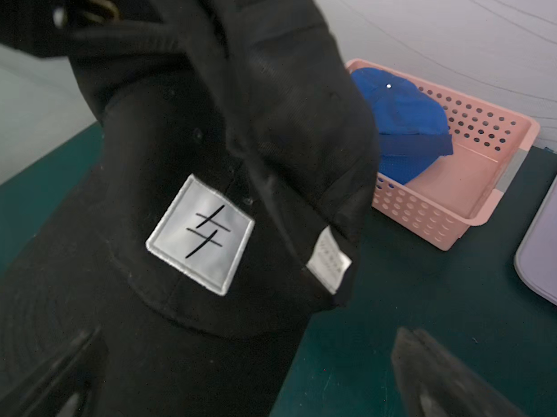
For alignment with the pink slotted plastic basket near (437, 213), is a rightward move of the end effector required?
Yes

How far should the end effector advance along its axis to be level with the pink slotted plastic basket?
Around 0.260 m

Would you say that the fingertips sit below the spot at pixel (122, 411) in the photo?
No

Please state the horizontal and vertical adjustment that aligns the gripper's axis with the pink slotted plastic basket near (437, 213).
0.238 m right and 0.125 m down

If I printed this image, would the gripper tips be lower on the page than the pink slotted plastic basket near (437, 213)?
Yes

